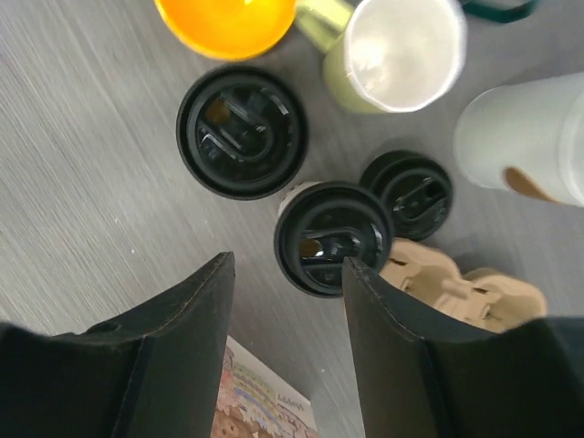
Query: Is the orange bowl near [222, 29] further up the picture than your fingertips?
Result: yes
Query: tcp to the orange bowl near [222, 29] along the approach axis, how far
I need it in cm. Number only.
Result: 22
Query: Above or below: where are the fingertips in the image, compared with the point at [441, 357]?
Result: above
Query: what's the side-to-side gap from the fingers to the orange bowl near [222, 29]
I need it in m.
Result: 0.06 left
